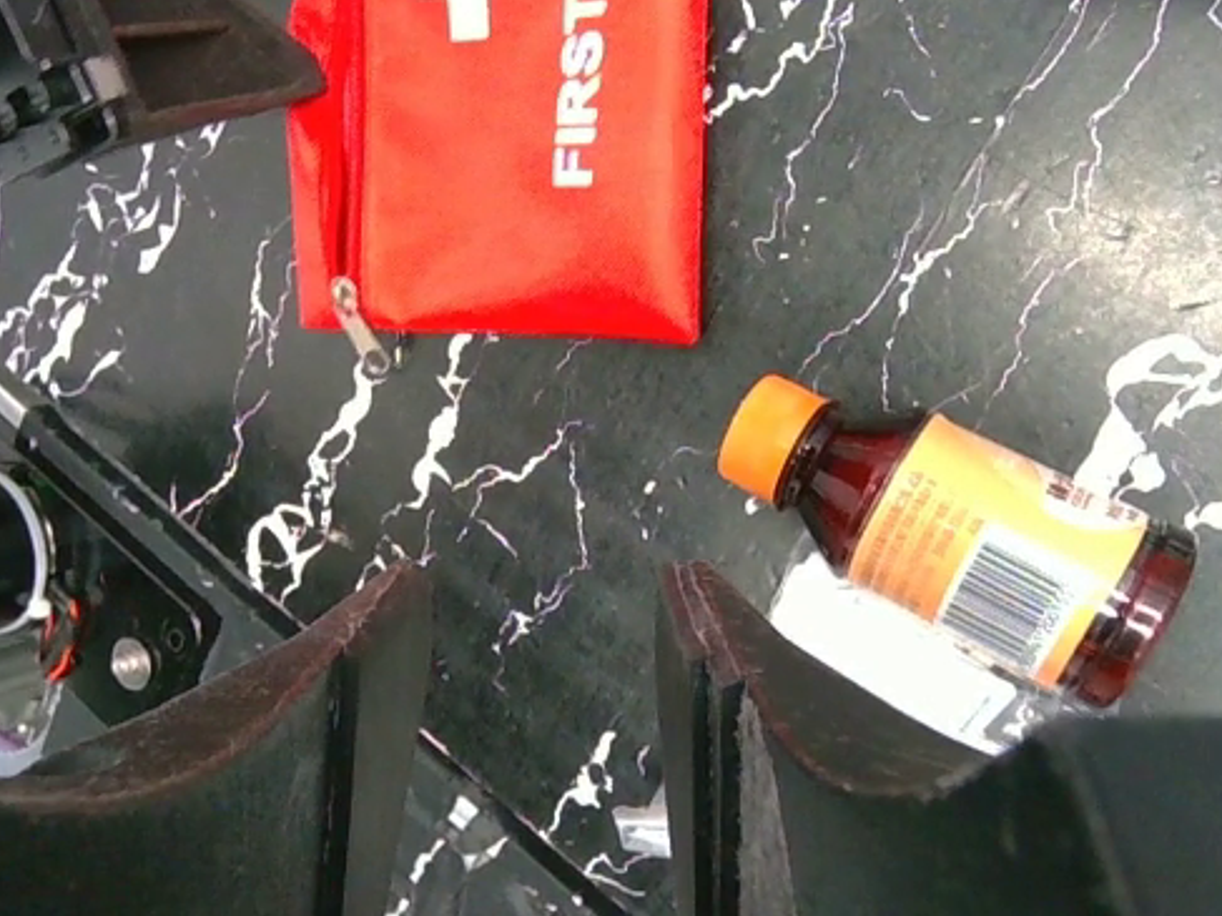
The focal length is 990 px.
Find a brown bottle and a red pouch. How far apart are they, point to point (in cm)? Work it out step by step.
Brown bottle: at (1052, 578), depth ≈ 19.6 cm
Red pouch: at (500, 13), depth ≈ 26.2 cm
Gap in the image plane ≈ 18.4 cm
Depth gap = 26.2 − 19.6 = 6.6 cm
Distance = √(gap in the image plane² + depth gap²) = √(18.4² + 6.6²) = 19.5 cm
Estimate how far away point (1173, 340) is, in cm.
22.0
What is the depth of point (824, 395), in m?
0.255
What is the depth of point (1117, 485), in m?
0.228
